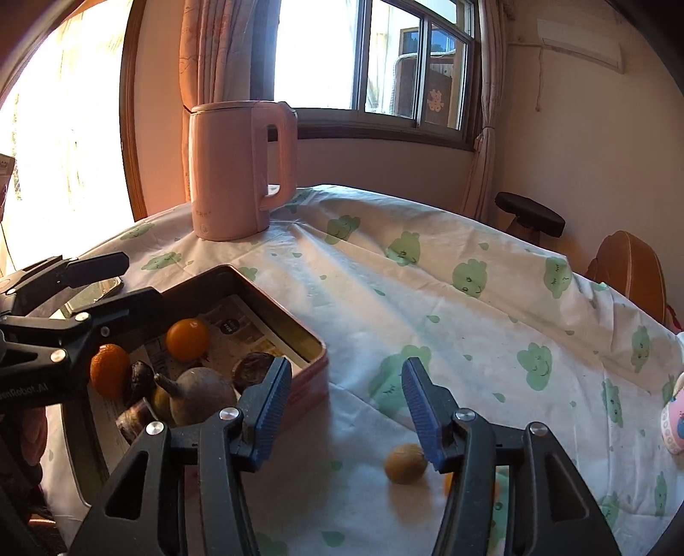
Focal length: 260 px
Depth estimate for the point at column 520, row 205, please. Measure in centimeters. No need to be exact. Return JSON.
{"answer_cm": 149}

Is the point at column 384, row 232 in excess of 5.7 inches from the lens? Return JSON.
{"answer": true}

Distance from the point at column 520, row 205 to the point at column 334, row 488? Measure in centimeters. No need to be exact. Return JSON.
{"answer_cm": 199}

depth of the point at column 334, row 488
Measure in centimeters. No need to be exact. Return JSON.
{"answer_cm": 13}

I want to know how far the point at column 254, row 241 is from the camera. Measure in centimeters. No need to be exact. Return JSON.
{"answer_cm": 37}

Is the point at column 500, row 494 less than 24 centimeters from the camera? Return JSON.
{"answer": true}

